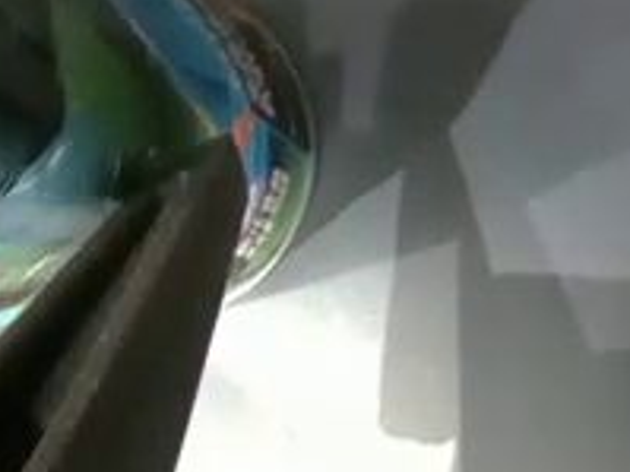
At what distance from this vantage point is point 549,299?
0.211 meters

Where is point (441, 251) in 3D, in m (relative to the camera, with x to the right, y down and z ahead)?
(0.027, 0.003, 0.218)

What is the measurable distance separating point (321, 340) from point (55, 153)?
10.5 cm

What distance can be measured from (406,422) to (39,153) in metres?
0.113

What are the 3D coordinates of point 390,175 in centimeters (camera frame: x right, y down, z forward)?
(1.7, -1.3, 22.3)

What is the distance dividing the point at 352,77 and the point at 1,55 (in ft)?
0.410

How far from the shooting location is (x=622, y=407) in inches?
8.01

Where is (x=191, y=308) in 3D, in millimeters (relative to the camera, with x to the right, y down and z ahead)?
(-12, 8, 117)

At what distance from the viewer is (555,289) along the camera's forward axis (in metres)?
0.211

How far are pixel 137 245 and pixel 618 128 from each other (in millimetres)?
133

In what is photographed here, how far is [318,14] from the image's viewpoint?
23.4 centimetres

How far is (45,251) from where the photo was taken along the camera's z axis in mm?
133

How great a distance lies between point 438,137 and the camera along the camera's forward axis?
223mm

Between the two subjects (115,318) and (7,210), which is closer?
(115,318)

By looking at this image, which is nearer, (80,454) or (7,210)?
(80,454)

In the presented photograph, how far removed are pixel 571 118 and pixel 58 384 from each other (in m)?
0.146

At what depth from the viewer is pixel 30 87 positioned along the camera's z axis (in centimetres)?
11.7

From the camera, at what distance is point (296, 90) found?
0.222m

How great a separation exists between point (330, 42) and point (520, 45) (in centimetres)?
4.2

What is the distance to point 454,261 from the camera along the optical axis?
0.217m
